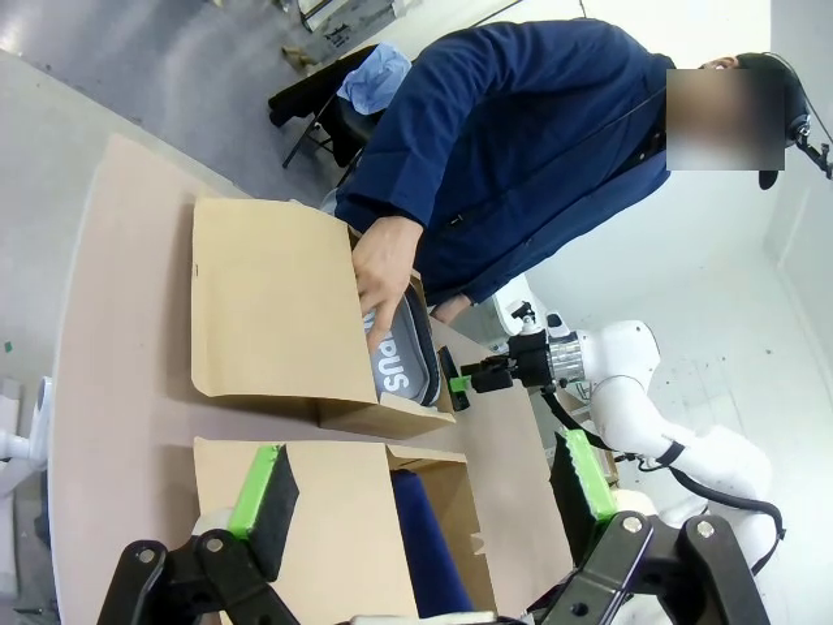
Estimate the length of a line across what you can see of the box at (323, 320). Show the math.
True size ≈ 23.8 cm
Opposite edges: (319, 420), (328, 216)
Size in the image = √((328 − 319)² + (420 − 216)²) = 204 px
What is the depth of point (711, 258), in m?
3.181
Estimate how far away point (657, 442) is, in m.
0.653
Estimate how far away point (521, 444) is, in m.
1.072
